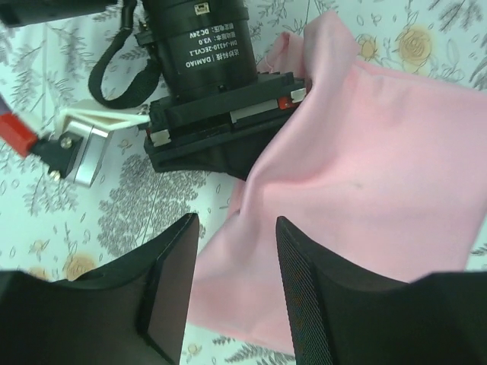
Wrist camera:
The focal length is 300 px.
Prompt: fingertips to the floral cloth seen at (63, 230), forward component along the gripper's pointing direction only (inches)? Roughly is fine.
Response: Roughly 2 inches

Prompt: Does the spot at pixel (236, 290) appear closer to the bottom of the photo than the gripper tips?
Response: Yes

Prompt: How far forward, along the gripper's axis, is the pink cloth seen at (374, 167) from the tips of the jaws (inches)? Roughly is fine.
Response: Roughly 3 inches

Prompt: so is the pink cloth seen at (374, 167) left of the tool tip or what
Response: No

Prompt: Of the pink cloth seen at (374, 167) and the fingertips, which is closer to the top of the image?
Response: The pink cloth seen at (374, 167)

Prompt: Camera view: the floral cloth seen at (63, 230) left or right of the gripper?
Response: Left

